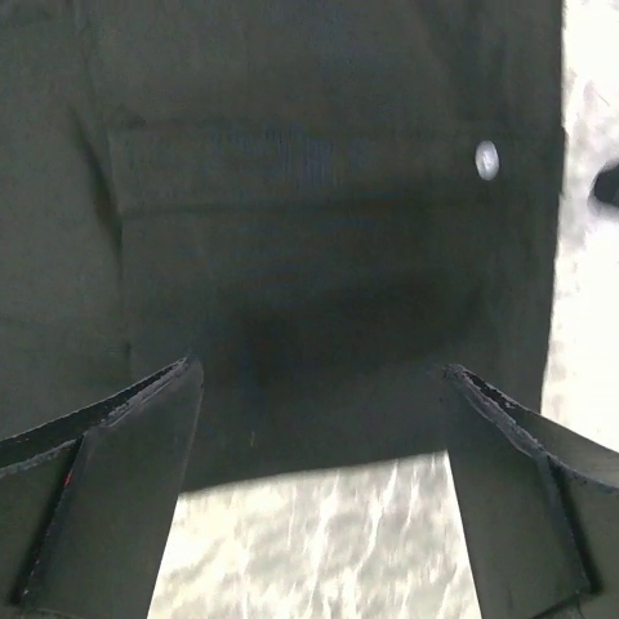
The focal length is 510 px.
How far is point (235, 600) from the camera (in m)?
0.250
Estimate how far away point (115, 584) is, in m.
0.095
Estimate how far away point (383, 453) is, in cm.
25.2
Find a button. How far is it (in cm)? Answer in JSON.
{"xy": [486, 159], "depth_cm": 23.0}
